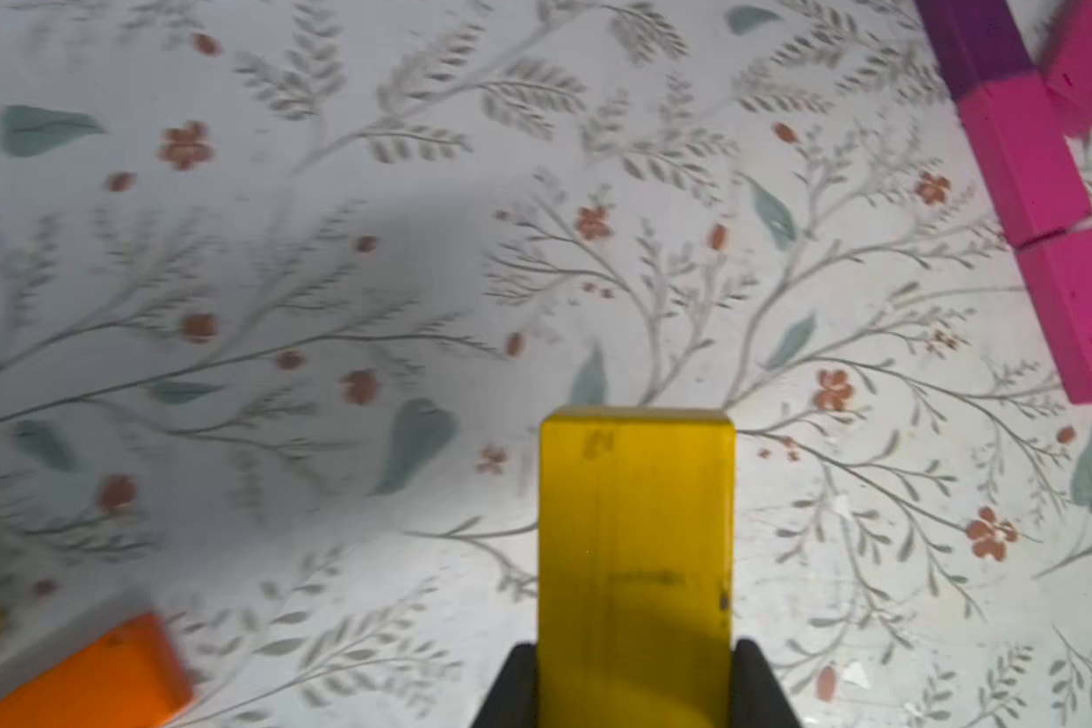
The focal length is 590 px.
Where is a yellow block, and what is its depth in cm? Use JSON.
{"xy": [638, 468], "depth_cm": 7.5}
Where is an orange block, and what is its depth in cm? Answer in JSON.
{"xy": [52, 721], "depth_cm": 16.0}
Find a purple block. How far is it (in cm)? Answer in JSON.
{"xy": [965, 18], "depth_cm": 23.4}
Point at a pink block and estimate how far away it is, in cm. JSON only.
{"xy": [1071, 270], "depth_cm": 22.1}
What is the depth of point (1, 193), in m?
0.19
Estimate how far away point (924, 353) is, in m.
0.22
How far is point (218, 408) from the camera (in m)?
0.19
